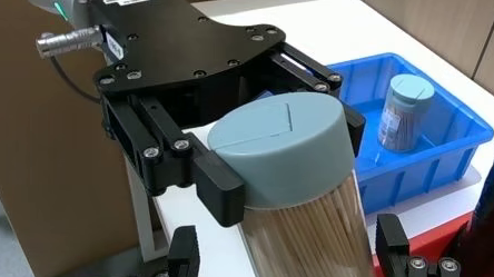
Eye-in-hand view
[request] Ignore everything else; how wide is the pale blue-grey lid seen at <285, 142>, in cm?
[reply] 4.0 cm.
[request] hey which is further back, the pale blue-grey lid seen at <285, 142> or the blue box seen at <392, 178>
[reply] The blue box.
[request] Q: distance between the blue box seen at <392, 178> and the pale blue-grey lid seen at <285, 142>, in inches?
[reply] 12.4 in.
